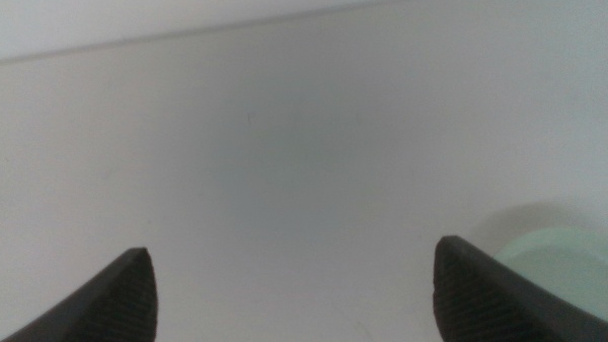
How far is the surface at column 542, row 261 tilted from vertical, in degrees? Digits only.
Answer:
73
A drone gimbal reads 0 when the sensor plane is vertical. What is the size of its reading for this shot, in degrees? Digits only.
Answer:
63
